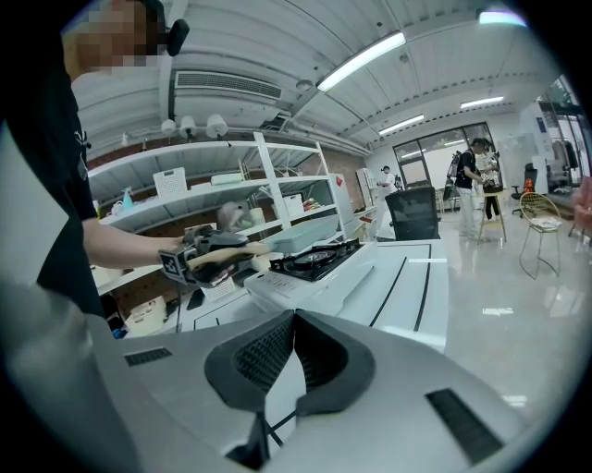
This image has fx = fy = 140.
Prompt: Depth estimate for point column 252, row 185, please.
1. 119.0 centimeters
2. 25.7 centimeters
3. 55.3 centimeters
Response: 1

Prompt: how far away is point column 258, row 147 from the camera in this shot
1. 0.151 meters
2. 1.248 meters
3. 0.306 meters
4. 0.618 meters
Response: 2

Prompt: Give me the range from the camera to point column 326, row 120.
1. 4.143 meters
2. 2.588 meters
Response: 2

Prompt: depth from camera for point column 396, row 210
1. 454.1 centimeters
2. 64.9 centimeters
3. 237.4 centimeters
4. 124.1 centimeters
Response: 4

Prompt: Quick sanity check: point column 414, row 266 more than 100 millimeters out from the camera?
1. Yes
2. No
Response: 1

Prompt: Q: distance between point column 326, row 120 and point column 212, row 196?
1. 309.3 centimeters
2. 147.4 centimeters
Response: 1

